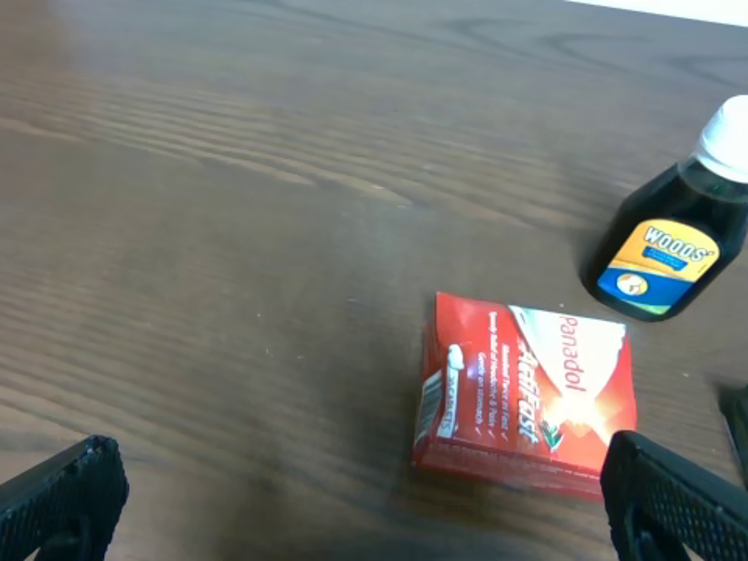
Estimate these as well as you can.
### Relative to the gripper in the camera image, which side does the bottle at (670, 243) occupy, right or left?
right

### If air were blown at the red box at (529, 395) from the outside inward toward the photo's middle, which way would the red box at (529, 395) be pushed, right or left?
left

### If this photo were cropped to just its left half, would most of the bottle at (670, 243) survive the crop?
no

